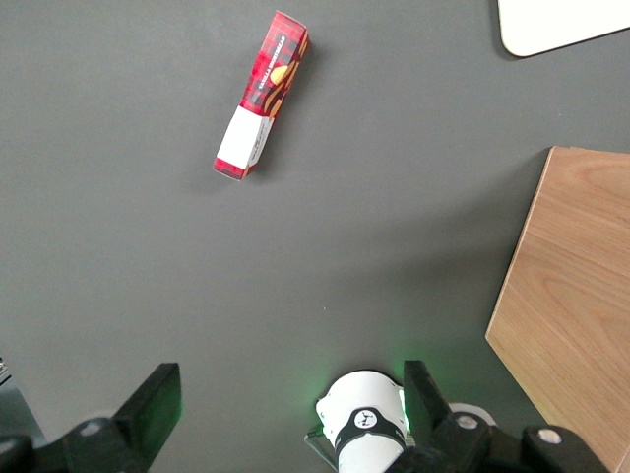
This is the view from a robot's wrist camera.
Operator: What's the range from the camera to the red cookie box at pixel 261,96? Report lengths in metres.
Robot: 0.48 metres
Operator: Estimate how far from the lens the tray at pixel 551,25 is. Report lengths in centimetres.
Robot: 54 centimetres
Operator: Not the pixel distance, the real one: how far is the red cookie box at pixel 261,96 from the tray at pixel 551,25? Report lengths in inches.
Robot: 17 inches
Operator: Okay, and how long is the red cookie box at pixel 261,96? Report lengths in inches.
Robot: 8 inches
